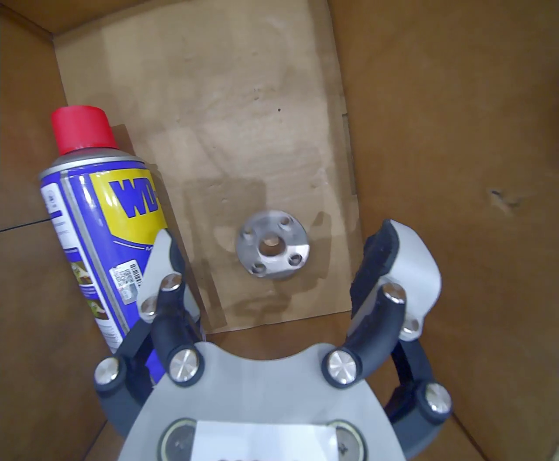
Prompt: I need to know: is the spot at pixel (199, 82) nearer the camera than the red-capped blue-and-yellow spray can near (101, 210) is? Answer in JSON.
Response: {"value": false}

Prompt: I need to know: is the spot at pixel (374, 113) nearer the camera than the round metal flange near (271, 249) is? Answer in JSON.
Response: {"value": true}

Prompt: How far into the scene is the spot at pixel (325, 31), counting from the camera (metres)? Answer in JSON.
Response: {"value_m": 0.148}

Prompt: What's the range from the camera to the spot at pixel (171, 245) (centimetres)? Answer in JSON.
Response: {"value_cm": 10.0}

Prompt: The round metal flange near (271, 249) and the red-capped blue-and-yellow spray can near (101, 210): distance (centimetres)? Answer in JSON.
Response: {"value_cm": 12.2}

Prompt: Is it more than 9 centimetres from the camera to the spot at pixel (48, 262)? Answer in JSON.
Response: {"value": true}

